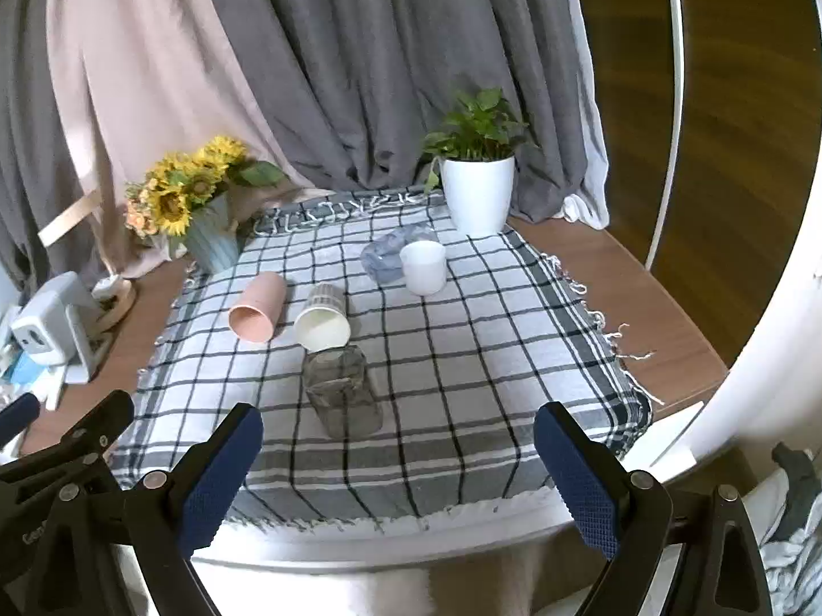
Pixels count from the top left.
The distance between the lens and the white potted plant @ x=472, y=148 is 0.578 m.
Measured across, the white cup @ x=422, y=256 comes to 0.064 m.
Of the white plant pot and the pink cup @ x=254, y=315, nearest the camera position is the pink cup.
